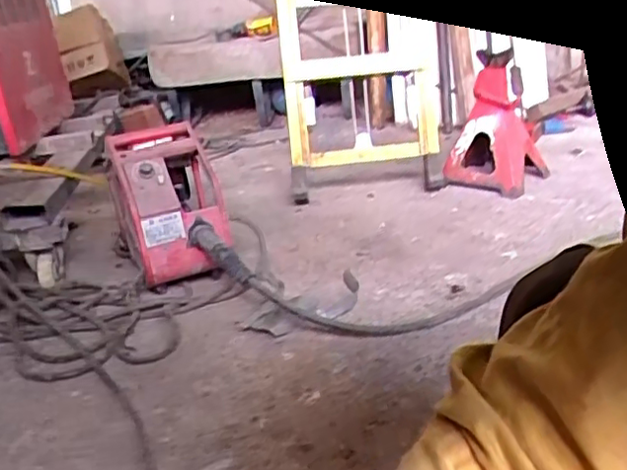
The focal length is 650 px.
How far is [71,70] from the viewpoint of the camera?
206.8 centimetres

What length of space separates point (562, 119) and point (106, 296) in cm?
160.2

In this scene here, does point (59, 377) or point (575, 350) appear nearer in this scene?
point (575, 350)

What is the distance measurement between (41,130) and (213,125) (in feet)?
3.037

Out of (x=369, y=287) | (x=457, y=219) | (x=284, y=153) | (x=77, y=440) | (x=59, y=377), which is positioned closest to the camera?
(x=77, y=440)

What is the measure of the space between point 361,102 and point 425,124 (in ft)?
1.001

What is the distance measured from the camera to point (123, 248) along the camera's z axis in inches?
62.48

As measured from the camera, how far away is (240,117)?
109.18 inches

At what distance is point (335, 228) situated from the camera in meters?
1.644

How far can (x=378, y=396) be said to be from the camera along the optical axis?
99.0 centimetres

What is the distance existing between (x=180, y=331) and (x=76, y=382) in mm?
206

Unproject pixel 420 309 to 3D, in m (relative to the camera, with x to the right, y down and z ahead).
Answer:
(0.203, 0.142, 1.226)

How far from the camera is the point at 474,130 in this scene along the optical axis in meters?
1.722

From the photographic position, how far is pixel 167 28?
86.41 inches

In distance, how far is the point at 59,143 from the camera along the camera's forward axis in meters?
1.788

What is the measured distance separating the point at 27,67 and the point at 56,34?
0.319 meters

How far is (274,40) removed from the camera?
252.2 centimetres

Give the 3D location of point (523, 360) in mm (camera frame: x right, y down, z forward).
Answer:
(101, 61, 311)

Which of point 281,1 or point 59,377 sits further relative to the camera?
point 281,1

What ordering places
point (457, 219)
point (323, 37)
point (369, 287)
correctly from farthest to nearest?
point (323, 37) → point (457, 219) → point (369, 287)

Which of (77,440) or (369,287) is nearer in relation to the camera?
(77,440)

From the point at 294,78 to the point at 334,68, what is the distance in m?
0.108

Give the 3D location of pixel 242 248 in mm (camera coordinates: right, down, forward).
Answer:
(-174, 33, 1577)
